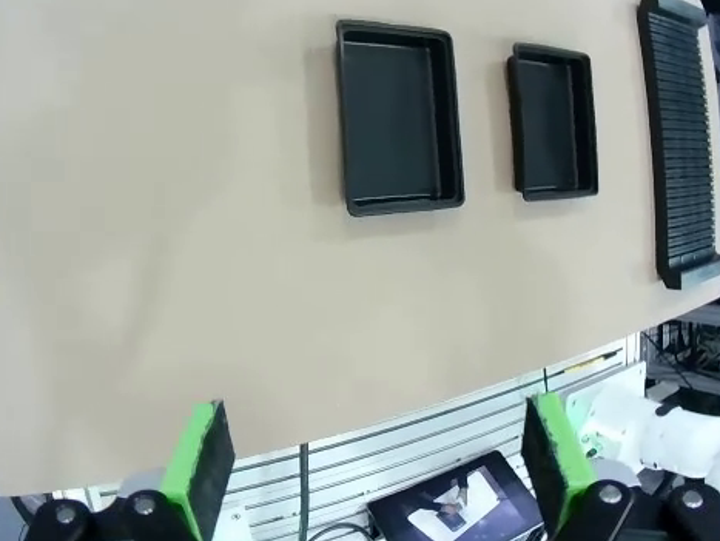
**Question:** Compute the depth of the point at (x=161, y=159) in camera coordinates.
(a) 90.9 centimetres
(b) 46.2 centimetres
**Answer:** (b) 46.2 centimetres

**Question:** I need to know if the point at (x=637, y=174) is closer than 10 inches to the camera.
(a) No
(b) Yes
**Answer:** (a) No

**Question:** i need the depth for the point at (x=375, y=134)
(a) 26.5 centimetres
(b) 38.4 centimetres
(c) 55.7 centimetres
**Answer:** (c) 55.7 centimetres

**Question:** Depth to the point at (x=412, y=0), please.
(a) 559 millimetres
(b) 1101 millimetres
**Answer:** (a) 559 millimetres

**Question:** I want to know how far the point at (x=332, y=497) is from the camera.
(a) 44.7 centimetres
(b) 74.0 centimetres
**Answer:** (b) 74.0 centimetres

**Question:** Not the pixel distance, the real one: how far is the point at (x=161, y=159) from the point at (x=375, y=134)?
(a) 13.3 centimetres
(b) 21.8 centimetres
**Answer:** (b) 21.8 centimetres

